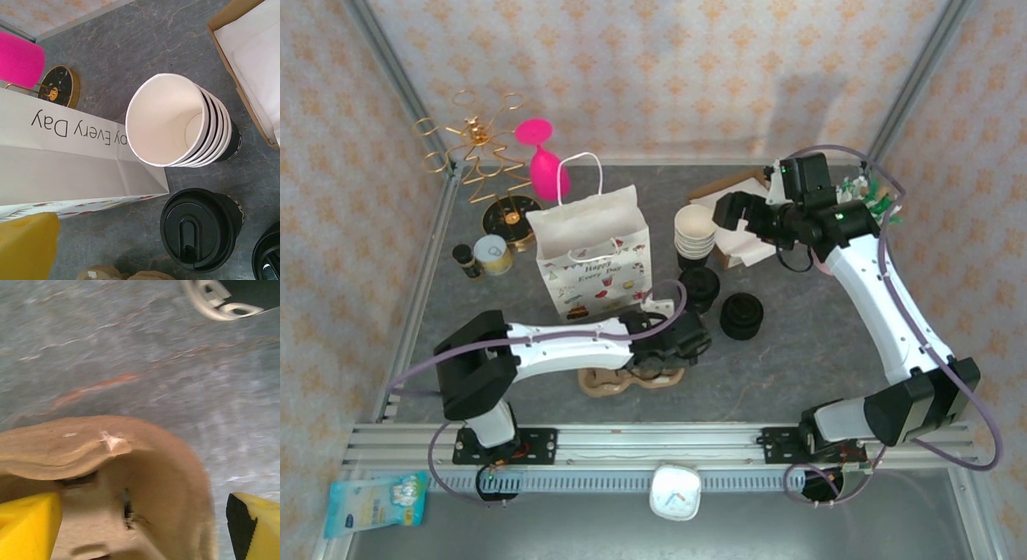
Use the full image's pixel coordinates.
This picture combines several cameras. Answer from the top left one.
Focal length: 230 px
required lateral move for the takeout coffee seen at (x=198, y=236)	Right
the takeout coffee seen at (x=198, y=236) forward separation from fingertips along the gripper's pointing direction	98 millimeters
